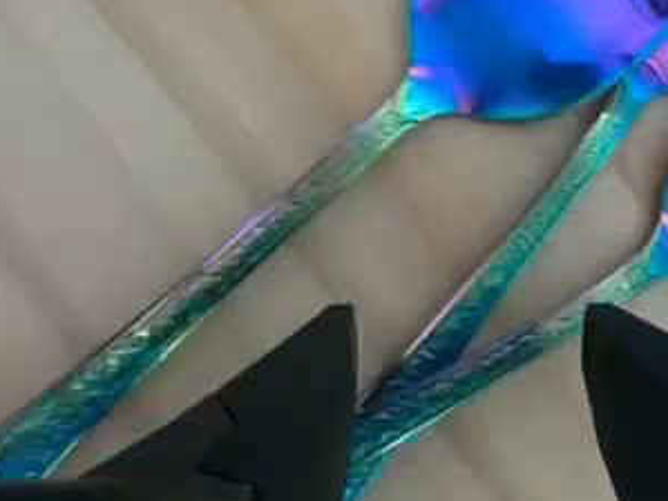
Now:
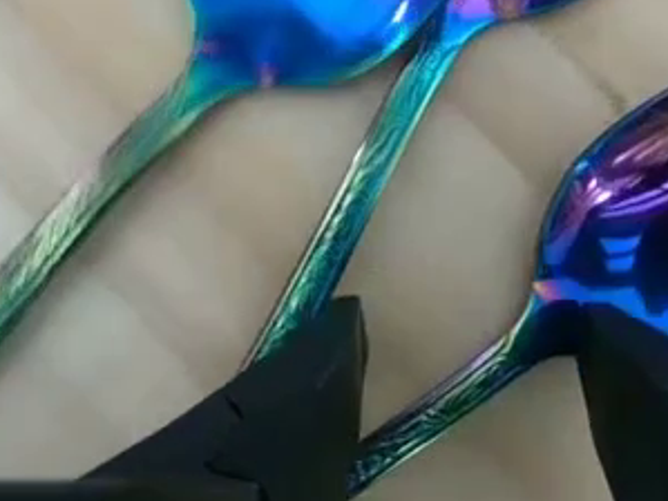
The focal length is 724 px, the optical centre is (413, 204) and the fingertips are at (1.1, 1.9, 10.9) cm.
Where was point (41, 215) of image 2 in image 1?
[260, 203]
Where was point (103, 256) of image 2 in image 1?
[311, 245]
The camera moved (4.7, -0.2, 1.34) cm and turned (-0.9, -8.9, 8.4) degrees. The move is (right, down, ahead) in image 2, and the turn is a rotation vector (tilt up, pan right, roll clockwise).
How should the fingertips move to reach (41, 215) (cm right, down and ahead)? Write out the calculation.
In image 1: (260, 203)
Lens distortion: small
Corrected for the turn = (260, 203) rotated by (0.9, 8.9, -8.4) degrees = (375, 206)
Disparity in x = 375 - 41 = 334 px
Pixels from centre = 375 - 413 = -38 px
Depth = (focal length · move right - pixels from centre · move ahead) / disparity = (724 · 4.7 - (-38) · 1.34) / 334 = (3402.8 - (-50.92)) / 334 = 3453.72 / 334 = 10.3 cm
Right of the camera = (x - centre x) · depth / focal length = (41 - 413) · 10.3 / 724 = -5.3 cm
Down from the camera = (y - centre y) · depth / focal length = (215 - 204) · 10.3 / 724 = 0.2 cm
Offset = (right, down, depth) - fingertips = (-5.3, 0.2, 10.3) - (1.1, 1.9, 10.9) = (-6.4, -1.7, -0.6) cm
Between the fingers? no
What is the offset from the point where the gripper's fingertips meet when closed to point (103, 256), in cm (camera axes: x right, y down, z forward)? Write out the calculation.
In image 1: (311, 245)
Lens distortion: small
Corrected for the turn = (311, 245) rotated by (0.9, 8.9, -8.4) degrees = (430, 239)
Disparity in x = 430 - 103 = 327 px
Pixels from centre = 430 - 413 = 17 px
Depth = (focal length · move right - pixels from centre · move ahead) / disparity = (724 · 4.7 - 17 · 1.34) / 327 = (3402.8 - 22.78) / 327 = 3380.02 / 327 = 10.3 cm
Right of the camera = (x - centre x) · depth / focal length = (103 - 413) · 10.3 / 724 = -4.4 cm
Down from the camera = (y - centre y) · depth / focal length = (256 - 204) · 10.3 / 724 = 0.7 cm
Offset = (right, down, depth) - fingertips = (-4.4, 0.7, 10.3) - (1.1, 1.9, 10.9) = (-5.5, -1.2, -0.6) cm
Between the fingers? no
